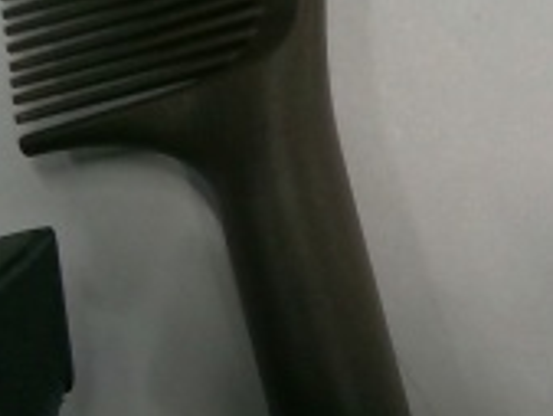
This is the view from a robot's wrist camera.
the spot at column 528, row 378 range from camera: 4.2 inches
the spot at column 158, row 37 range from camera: 4.1 inches
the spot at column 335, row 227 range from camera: 3.8 inches
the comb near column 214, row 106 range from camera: 3.9 inches
